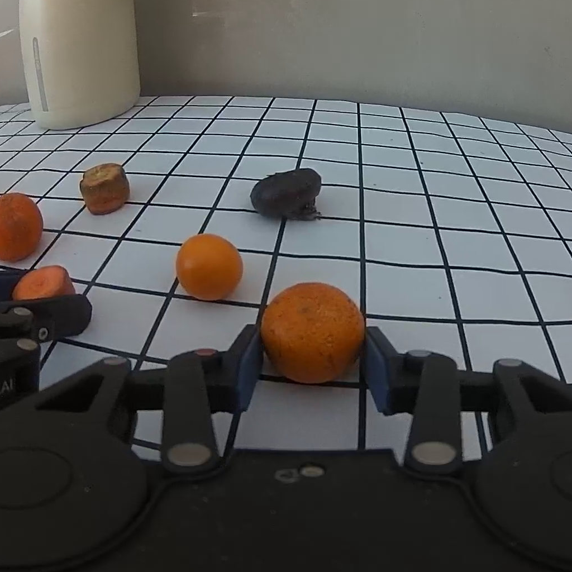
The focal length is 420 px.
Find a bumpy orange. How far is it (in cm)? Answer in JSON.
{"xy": [313, 331], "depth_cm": 12.9}
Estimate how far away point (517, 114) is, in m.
0.451
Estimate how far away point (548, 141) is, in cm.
40.0
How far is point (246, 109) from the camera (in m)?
0.412
